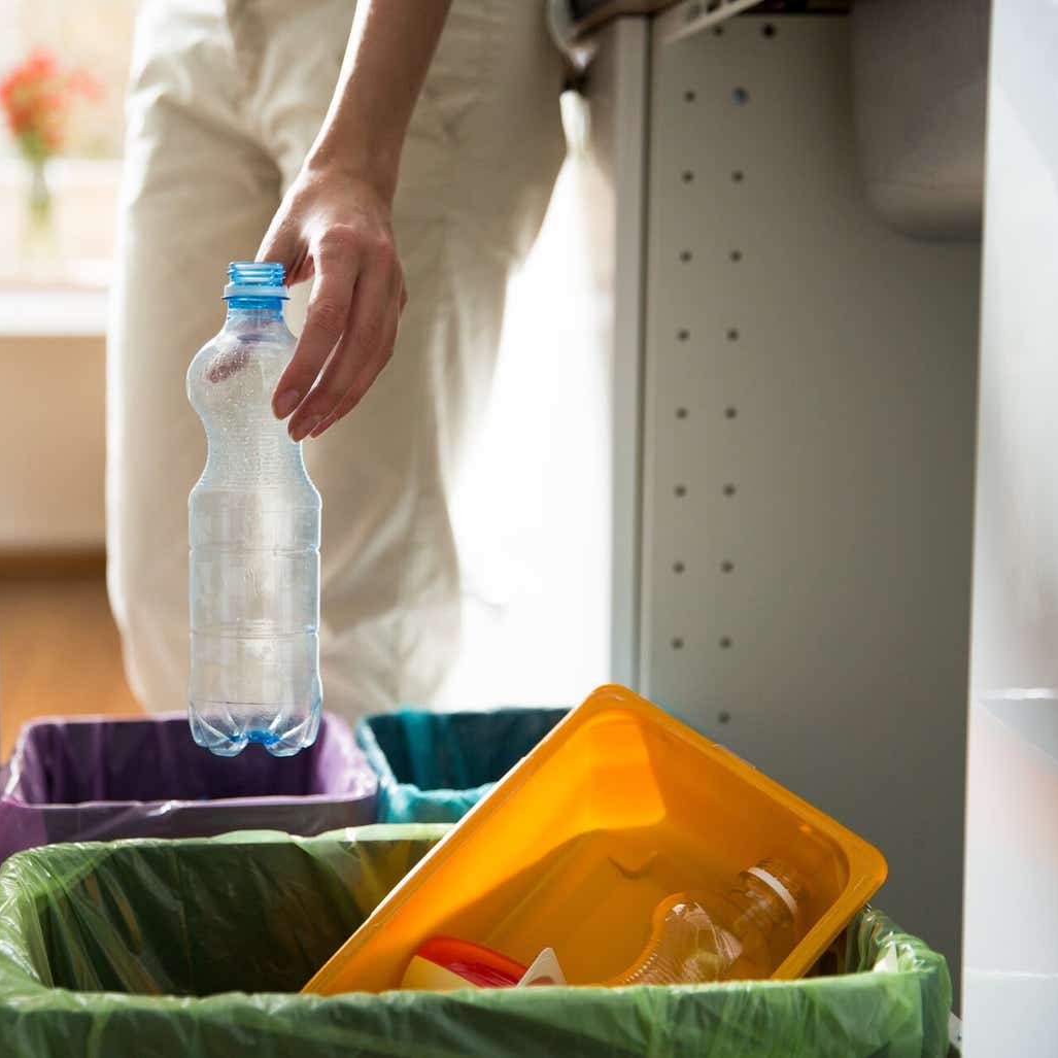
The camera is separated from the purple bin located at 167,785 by 125 cm.
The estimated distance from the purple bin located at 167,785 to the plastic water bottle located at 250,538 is 20 cm.
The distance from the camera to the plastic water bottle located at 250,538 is 110 cm.
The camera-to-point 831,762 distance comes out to 121 cm.
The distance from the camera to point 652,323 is 119 cm.
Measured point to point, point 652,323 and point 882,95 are 15 cm apart.
